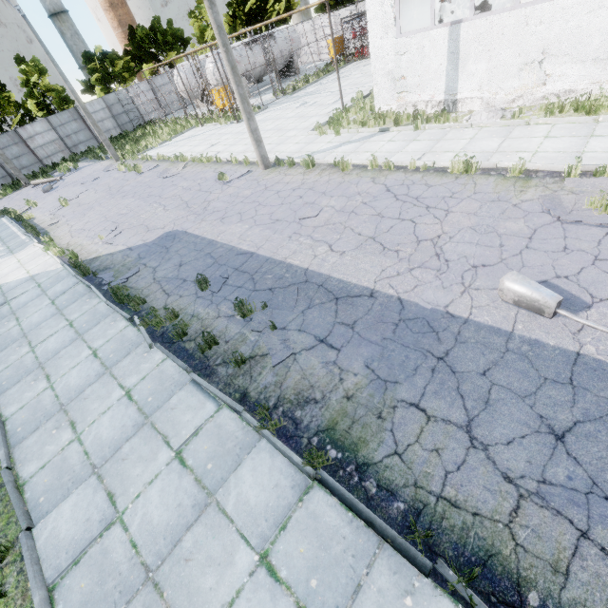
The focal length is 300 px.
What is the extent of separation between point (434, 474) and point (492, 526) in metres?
0.68

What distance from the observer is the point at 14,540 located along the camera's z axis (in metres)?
4.41

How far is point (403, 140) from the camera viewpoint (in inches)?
452

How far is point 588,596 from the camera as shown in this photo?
2.70 meters

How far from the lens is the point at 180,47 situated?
3756 centimetres

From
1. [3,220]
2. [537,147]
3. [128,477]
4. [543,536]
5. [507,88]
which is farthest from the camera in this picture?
[3,220]

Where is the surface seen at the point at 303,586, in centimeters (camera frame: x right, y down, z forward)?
(-1, 301, 323)

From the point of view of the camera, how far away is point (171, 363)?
20.2ft

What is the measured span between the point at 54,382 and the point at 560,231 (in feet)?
36.1

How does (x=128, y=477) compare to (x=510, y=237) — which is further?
(x=510, y=237)

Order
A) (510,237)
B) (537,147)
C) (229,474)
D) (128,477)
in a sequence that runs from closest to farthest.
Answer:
1. (229,474)
2. (128,477)
3. (510,237)
4. (537,147)

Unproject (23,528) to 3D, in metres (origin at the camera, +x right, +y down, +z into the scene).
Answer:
(-4.01, 3.21, 4.35)

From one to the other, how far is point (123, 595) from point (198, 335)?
4.05 m

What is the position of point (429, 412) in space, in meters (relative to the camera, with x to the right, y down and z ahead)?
(1.73, 1.49, 4.17)

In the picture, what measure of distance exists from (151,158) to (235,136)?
20.3 ft

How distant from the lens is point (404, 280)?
612 cm

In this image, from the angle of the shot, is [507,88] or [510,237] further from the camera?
[507,88]

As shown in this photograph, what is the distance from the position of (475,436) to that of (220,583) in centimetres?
346

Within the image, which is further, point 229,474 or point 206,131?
point 206,131

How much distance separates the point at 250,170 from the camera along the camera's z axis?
44.8ft

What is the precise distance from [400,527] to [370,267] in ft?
15.4

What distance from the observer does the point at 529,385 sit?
4.09 metres

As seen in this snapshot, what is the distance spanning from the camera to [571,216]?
20.1ft
